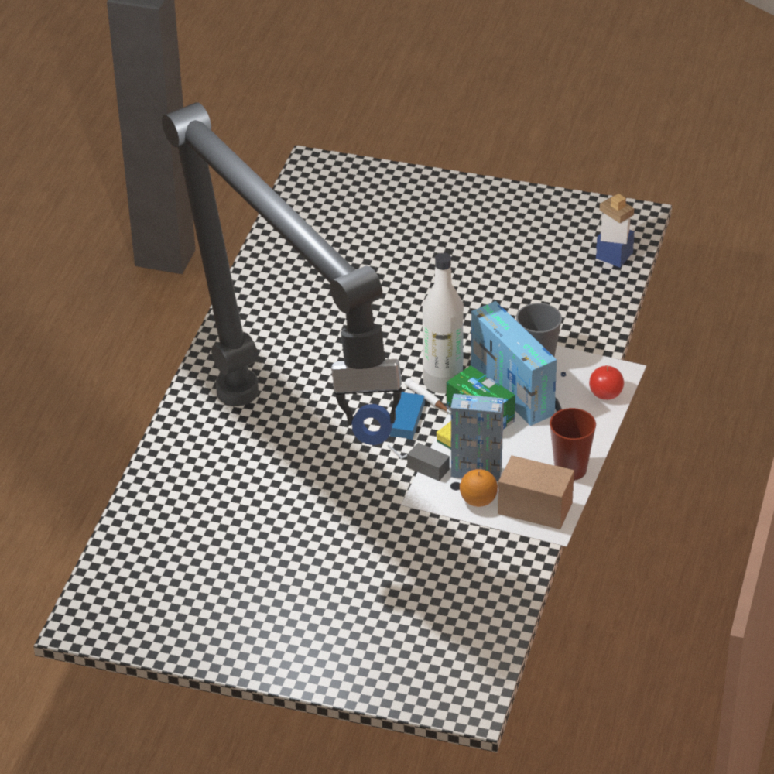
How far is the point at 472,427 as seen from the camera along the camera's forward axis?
14.675ft

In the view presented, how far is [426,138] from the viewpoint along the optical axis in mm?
6663

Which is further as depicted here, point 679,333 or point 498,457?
point 679,333

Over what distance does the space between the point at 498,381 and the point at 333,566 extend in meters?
0.54

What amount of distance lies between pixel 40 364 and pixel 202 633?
1.85m

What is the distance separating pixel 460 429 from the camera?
448.0cm

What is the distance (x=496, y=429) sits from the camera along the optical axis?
14.659ft

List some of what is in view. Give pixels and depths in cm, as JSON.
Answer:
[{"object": "block", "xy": [614, 213], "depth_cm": 493.9}, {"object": "cup", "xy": [572, 439], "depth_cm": 446.8}]

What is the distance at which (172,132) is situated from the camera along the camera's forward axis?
442.7 centimetres

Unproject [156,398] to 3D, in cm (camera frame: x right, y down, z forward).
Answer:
(-54.6, 2.8, 590.7)

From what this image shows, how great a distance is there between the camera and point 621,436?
578.5 centimetres

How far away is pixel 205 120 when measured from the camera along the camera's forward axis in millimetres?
4428

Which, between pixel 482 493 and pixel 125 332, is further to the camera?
pixel 125 332

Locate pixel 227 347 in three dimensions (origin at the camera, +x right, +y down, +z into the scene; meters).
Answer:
(-0.298, -0.073, 4.646)

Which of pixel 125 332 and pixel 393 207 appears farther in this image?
pixel 125 332

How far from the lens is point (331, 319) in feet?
16.09

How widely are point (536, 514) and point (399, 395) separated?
39.4cm

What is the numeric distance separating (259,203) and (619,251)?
0.97m
